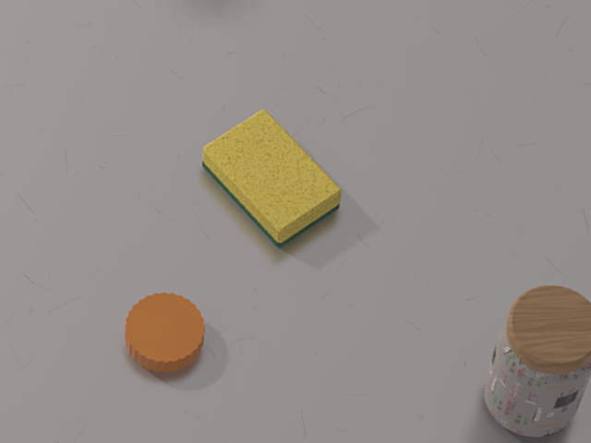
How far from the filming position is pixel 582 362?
1582 mm

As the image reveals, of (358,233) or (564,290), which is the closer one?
(564,290)

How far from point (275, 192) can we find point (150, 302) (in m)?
0.128

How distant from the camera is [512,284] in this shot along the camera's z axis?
1.732 metres

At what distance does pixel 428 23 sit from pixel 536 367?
37.5 centimetres

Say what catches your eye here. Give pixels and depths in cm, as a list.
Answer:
- sponge (271, 178): 173.6 cm

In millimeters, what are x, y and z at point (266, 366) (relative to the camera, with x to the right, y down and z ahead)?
(-21, 104, 1681)

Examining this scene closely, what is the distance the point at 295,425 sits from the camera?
1658mm

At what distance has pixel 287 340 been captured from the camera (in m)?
1.694

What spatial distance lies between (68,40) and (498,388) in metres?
0.447

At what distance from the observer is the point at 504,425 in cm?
166.2

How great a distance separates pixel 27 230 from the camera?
5.663ft

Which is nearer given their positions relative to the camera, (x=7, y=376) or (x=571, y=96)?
(x=7, y=376)

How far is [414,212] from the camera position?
69.24 inches

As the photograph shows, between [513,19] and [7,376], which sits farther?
[513,19]

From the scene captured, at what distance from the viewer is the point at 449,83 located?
71.79 inches

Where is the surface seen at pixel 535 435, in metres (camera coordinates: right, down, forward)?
(0.170, 0.151, 1.658)

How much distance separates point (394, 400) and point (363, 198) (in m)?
0.170
